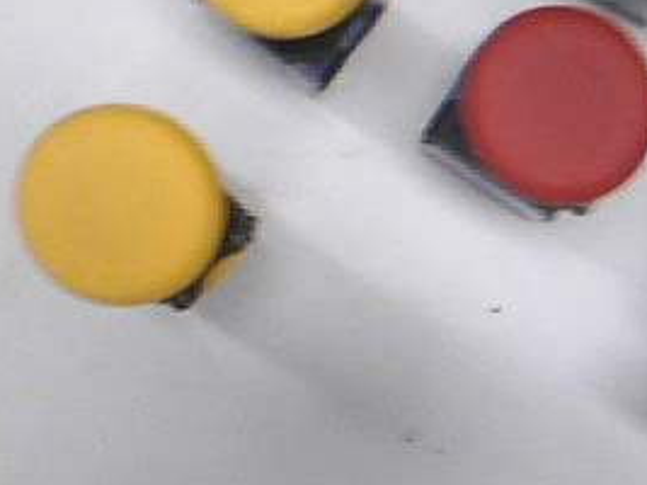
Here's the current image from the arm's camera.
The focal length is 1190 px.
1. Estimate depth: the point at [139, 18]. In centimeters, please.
29.9cm.
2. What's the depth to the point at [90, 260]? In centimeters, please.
22.3cm.
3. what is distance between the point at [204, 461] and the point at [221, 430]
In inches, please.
0.3in.
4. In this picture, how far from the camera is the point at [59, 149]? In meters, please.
0.224m.
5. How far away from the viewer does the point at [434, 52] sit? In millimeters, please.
297mm.
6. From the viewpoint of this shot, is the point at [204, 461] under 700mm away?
Yes.
